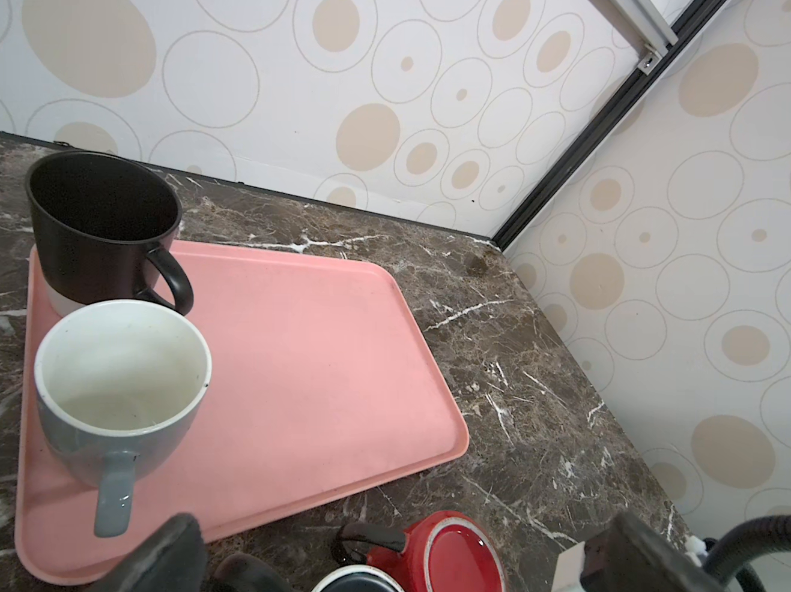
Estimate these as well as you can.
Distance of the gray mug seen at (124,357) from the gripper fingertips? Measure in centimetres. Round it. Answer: 25 cm
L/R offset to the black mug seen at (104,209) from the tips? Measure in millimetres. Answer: left 234 mm
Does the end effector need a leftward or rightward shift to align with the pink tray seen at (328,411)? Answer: left
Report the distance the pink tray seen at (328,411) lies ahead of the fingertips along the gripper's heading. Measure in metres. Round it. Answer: 0.24 m
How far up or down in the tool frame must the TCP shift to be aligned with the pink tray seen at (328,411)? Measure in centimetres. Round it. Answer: down 17 cm
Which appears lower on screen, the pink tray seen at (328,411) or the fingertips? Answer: the fingertips
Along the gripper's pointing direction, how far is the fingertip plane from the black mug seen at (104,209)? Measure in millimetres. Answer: 254 mm
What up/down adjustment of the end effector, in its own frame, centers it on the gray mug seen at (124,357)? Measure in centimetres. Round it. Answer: down 6 cm
